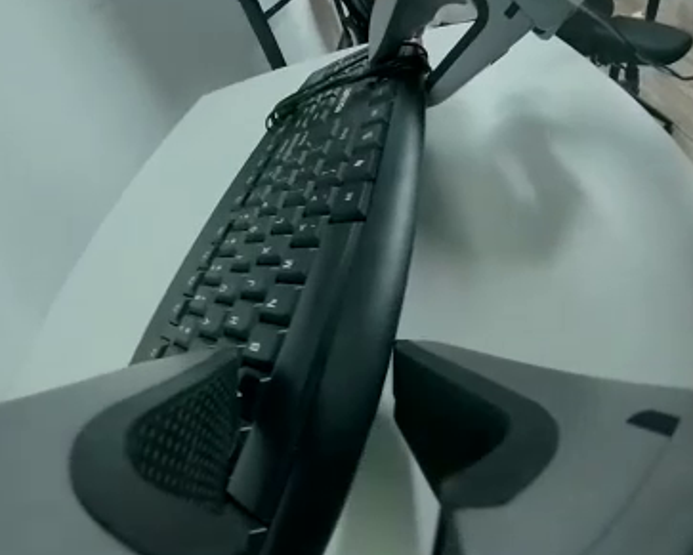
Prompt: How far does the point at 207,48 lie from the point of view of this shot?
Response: 64.2 centimeters.

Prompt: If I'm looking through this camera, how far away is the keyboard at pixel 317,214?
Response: 11.6 centimeters.

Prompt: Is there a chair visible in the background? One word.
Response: Yes

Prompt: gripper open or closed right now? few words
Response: Open, around the keyboard's edge

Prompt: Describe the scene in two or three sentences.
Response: A black keyboard with a bundled cable at its far end is on a white surface, seen between two gripper fingers with dark pads. Part of another light grey device stands near the far end of the keyboard. A dark chair is partly visible at the top right.

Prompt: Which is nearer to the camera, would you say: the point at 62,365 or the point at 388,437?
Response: The point at 388,437.

